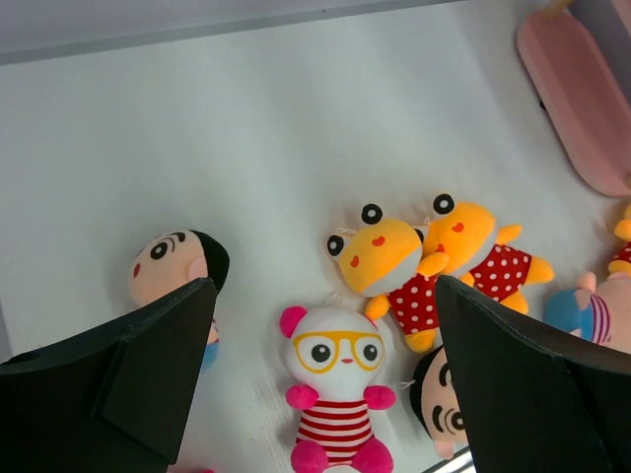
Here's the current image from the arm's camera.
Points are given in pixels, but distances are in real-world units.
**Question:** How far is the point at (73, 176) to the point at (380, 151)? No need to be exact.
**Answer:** About 44 centimetres.

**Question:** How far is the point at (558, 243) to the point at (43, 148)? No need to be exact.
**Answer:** About 79 centimetres.

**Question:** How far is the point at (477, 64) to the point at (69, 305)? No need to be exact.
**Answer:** About 76 centimetres.

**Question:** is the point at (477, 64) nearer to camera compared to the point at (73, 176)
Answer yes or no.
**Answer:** no

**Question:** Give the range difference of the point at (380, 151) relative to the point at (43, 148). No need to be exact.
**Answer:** Close to 12 centimetres.

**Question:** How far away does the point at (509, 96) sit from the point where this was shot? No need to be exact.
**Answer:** Somewhere near 71 centimetres.

